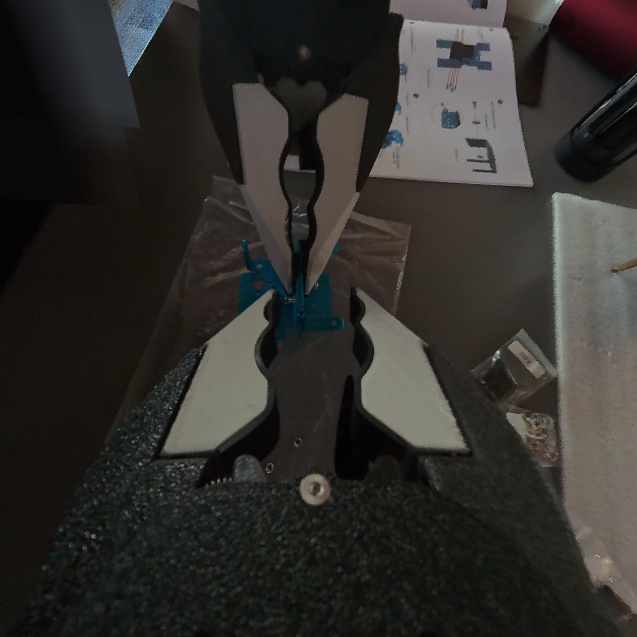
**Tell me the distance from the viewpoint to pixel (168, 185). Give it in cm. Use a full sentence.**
Seen from the camera, pixel (168, 185) lies at a depth of 23.1 cm.

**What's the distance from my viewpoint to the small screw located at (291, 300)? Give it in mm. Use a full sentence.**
Measured from the camera, the small screw located at (291, 300) is 161 mm away.

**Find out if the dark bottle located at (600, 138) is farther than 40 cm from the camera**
no

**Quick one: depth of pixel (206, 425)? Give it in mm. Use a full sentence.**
The range from the camera to pixel (206, 425) is 67 mm.

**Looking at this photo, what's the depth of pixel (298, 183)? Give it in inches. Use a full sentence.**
Pixel (298, 183) is at a depth of 9.5 in.

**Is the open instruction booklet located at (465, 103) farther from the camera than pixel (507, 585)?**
yes

